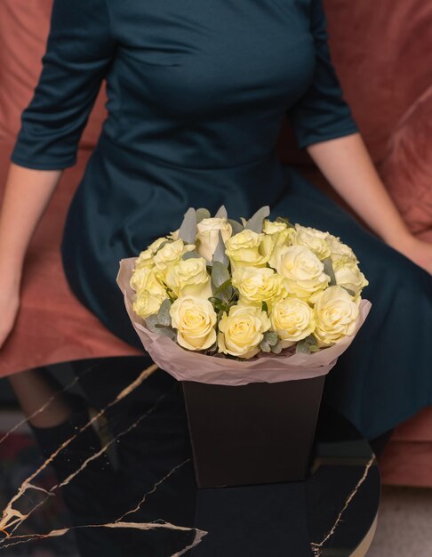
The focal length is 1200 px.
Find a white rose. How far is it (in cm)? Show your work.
Location: (334, 316)
Edges: (327, 345), (341, 286)
Span in pixels = √((341 - 327)² + (345 - 286)²) = 61 px
Physical span ≈ 6.7 cm
Distance from the camera = focal length · physical span / span in pixels = 1200 · 6.7 / 61 = 131.8 cm
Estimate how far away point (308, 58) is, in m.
1.824
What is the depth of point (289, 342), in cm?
135.3
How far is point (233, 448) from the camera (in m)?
1.453
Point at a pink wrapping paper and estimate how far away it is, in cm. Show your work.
Location: (228, 366)
Edges: (137, 334), (329, 369)
Span in pixels = √((329 - 137)² + (369 - 334)²) = 195 px
Physical span ≈ 22.1 cm
Distance from the camera = focal length · physical span / span in pixels = 1200 · 22.1 / 195 = 136.0 cm
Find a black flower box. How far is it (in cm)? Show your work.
Location: (252, 431)
Edges: (191, 441), (316, 420)
Span in pixels = √((316 - 191)² + (441 - 420)²) = 127 px
Physical span ≈ 15.1 cm
Distance from the camera = focal length · physical span / span in pixels = 1200 · 15.1 / 127 = 142.7 cm
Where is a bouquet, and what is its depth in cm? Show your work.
Location: (244, 297)
Edges: (124, 295), (368, 302)
Span in pixels = √((368 - 124)² + (302 - 295)²) = 244 px
Physical span ≈ 27.5 cm
Distance from the camera = focal length · physical span / span in pixels = 1200 · 27.5 / 244 = 135.2 cm
